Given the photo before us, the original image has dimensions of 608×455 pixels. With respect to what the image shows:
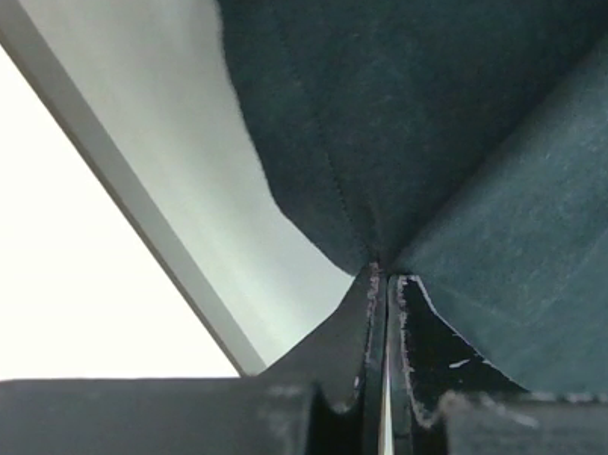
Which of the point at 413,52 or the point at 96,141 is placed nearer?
the point at 413,52

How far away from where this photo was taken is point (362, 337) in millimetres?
95

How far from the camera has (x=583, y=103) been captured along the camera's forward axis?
201 mm

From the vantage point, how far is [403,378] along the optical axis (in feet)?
0.261

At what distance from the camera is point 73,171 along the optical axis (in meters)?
0.227

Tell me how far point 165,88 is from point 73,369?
127mm

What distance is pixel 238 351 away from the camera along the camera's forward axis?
29.9 cm

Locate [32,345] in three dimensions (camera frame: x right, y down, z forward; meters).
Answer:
(-0.111, 0.048, 0.262)

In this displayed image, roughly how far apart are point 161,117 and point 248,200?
4.8 centimetres

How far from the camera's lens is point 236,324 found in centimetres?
29.0

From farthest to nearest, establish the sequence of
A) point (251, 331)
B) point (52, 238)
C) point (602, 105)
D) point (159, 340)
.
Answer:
point (251, 331)
point (159, 340)
point (52, 238)
point (602, 105)

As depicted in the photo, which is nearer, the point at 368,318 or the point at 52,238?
the point at 368,318

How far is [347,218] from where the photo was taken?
0.241m

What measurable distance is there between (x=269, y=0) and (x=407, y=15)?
0.050 metres

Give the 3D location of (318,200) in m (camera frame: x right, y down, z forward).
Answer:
(0.006, -0.011, 0.244)

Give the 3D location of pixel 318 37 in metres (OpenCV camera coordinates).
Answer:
(0.005, -0.071, 0.217)

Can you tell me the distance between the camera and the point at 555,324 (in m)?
0.268

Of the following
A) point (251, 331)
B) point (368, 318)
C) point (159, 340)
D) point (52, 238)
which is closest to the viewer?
point (368, 318)

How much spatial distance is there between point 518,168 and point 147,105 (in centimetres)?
14.6

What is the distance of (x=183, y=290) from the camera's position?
0.271 m

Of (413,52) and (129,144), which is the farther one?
(129,144)

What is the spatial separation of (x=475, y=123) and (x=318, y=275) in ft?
0.326

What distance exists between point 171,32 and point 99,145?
0.194 ft
